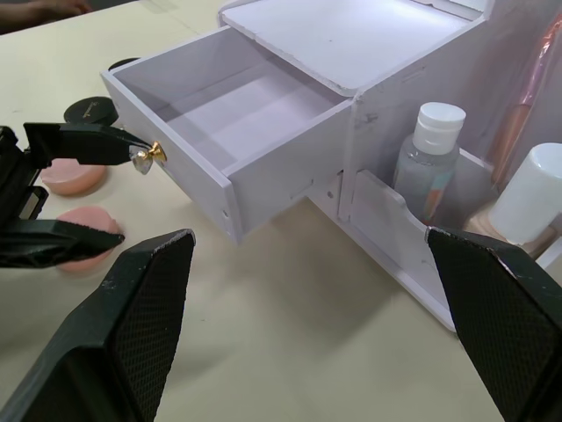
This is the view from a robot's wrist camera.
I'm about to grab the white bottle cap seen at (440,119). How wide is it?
0.8 in.
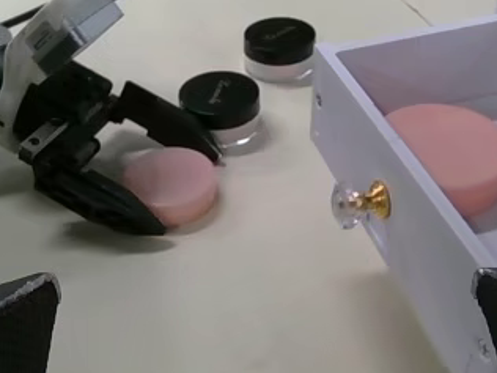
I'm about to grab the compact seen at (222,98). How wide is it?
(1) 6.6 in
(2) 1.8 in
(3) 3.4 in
(2)
